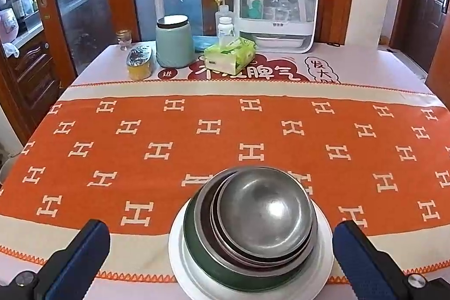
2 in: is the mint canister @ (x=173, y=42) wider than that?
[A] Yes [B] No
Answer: [A] Yes
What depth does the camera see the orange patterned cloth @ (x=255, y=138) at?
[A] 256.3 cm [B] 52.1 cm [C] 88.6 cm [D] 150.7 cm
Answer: [B] 52.1 cm
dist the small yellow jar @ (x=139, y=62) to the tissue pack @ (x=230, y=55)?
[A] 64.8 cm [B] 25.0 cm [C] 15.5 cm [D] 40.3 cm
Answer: [B] 25.0 cm
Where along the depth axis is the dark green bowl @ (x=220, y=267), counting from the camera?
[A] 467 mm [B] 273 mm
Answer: [B] 273 mm
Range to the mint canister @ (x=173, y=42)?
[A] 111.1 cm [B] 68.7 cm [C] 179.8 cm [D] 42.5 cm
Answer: [B] 68.7 cm
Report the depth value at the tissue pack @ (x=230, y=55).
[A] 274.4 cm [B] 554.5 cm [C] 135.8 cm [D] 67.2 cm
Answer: [D] 67.2 cm
